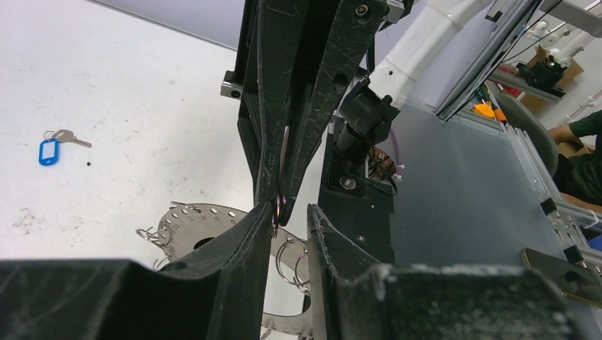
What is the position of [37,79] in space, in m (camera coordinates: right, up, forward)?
(-0.432, 0.156, 0.500)

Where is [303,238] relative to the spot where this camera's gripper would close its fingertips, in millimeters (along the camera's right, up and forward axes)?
(11, -78, 302)

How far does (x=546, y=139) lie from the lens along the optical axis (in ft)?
2.913

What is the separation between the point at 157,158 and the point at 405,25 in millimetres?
591

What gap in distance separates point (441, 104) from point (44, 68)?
843 mm

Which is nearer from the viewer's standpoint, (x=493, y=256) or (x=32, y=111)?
(x=32, y=111)

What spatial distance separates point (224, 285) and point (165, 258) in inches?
14.34

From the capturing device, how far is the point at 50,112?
1.533 ft

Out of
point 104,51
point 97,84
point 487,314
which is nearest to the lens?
point 487,314

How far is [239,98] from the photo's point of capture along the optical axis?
0.204 metres

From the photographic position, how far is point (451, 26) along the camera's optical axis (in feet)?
1.348

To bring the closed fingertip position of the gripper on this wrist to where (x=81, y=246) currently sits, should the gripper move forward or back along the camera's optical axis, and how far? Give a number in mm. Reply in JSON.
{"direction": "forward", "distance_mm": 210}

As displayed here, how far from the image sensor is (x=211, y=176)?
0.476 meters

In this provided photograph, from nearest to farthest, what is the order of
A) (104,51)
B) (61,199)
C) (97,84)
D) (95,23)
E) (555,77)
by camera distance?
(61,199) < (97,84) < (104,51) < (95,23) < (555,77)

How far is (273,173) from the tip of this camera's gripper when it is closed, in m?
0.019

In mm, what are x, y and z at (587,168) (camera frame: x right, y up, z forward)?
(998, 17, 1051)

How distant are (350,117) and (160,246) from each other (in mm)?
337

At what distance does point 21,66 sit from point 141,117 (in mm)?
219

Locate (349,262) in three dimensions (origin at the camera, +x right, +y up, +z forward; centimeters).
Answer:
(1.3, -2.2, 7.8)

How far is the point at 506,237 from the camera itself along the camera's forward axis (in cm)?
57.9

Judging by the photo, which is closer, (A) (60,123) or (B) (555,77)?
(A) (60,123)

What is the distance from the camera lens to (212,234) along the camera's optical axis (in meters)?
0.422

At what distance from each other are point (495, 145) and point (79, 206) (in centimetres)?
89.4

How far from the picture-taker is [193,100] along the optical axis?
1.881ft

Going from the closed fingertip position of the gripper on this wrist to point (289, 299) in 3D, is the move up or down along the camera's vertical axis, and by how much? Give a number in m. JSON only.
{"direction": "down", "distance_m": 0.143}

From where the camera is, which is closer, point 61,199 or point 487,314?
point 487,314

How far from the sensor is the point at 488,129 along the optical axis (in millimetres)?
838
